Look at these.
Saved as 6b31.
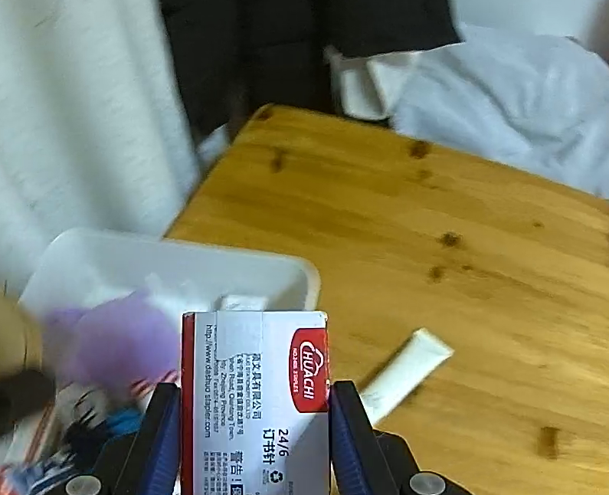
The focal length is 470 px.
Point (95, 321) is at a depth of 35.9 cm.
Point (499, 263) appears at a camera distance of 46.9 cm.
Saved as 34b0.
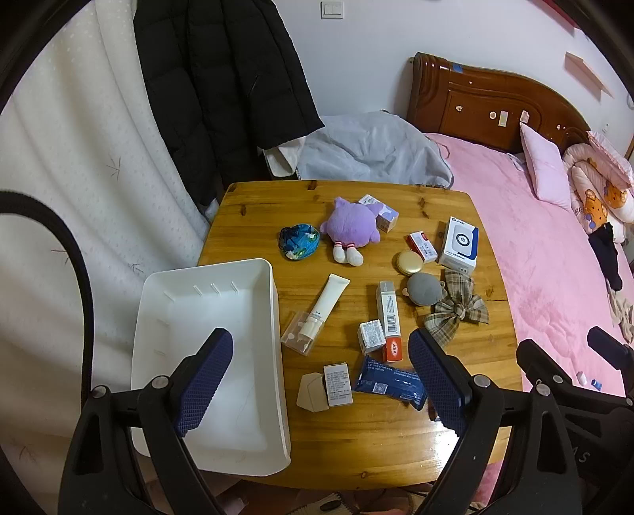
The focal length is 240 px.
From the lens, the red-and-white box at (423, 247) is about 45.3 cm away.
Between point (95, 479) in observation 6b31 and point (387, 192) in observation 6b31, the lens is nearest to point (95, 479) in observation 6b31.
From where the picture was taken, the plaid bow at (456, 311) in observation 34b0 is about 36.2 cm away.
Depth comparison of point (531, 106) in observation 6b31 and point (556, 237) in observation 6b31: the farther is point (531, 106) in observation 6b31.
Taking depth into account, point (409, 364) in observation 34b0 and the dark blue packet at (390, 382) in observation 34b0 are 6.0 cm apart.
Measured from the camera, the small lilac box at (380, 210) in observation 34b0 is 47.1 cm away.
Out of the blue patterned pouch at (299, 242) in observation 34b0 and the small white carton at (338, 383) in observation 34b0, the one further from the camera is the blue patterned pouch.
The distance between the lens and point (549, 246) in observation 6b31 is 48.3 cm.
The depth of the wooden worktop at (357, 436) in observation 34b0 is 29.4 cm.
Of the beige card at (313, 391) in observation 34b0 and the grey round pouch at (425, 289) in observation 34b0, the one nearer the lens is the beige card.
